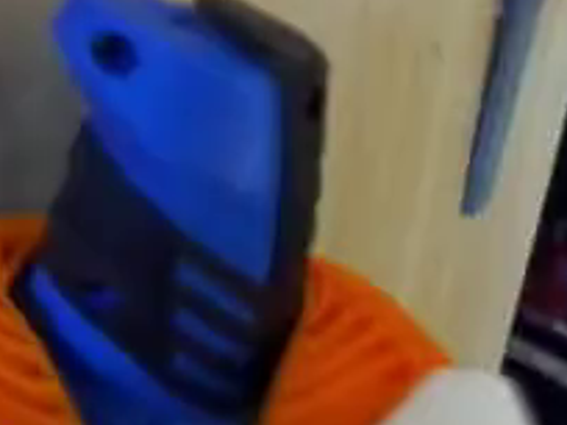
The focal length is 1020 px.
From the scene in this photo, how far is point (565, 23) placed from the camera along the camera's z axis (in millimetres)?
410

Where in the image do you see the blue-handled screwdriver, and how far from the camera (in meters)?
(176, 259), 0.165 meters

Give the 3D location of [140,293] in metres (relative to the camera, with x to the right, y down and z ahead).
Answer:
(-0.024, 0.013, 0.166)

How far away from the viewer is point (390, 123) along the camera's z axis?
0.313 metres

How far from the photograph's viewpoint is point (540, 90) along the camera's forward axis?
1.354 feet

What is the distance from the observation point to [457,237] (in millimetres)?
399

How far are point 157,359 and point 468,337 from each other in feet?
1.027

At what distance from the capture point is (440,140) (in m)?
0.351

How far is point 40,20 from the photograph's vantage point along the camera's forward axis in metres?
0.178

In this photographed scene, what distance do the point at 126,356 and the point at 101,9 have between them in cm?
5.8

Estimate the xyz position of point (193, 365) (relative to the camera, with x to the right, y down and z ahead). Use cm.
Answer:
(-1.5, 2.5, 16.6)

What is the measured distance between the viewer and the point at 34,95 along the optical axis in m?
0.184

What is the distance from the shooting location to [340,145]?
0.958 feet
